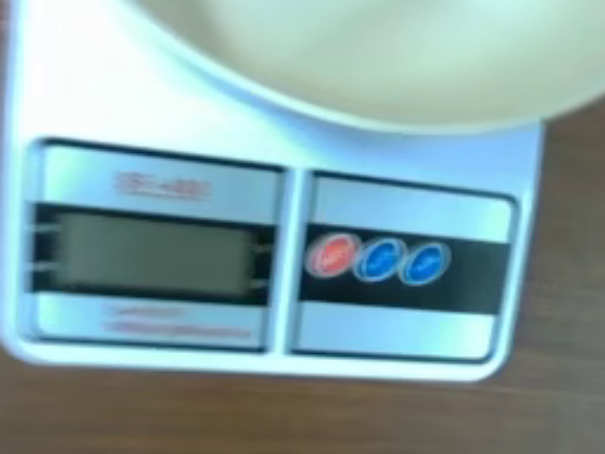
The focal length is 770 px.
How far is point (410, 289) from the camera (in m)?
0.239
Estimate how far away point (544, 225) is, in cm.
27.2
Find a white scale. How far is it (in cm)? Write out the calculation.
Position in the image: (242, 237)
Endpoints: (2, 139), (537, 178)
Span in the image = √((537 - 2)² + (178 - 139)²) = 536 px
True span ≈ 15.3 cm
Distance = focal length × true span / span in the image = 770 × 15.3 / 536 = 22.0 cm
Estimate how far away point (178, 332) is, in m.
0.221
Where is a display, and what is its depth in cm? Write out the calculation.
Position in the image: (126, 254)
Endpoints: (59, 248), (252, 265)
Span in the image = √((252 - 59)² + (265 - 248)²) = 194 px
True span ≈ 5.2 cm
Distance = focal length × true span / span in the image = 770 × 5.2 / 194 = 20.6 cm
